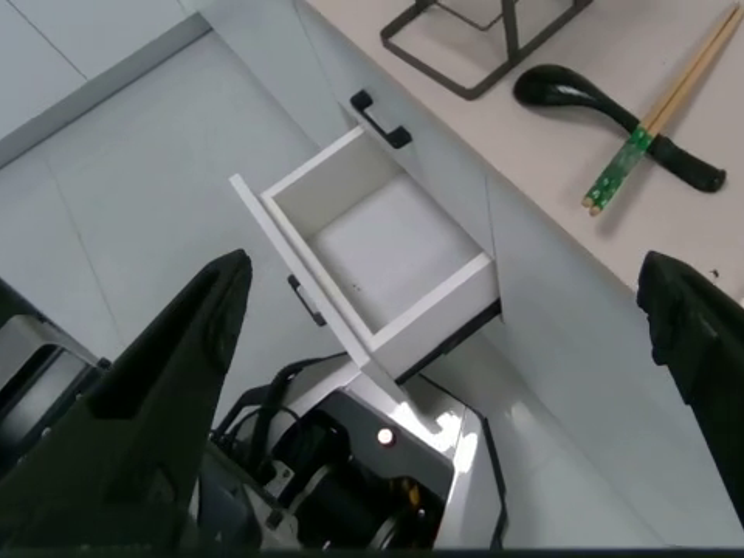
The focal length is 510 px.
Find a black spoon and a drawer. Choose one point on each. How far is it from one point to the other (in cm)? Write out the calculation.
Black spoon: at (551, 86), depth ~ 36.8 cm
Drawer: at (396, 281), depth ~ 81.8 cm
Gap across the image ~ 19.0 cm
Depth gap = 81.8 - 36.8 = 45.0 cm
Total distance = sqrt(gap across the image**2 + depth gap**2) = sqrt(19.0**2 + 45.0**2) = 48.8 cm
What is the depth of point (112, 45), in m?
1.574
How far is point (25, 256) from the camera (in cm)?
158.3
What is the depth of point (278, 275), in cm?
130.1
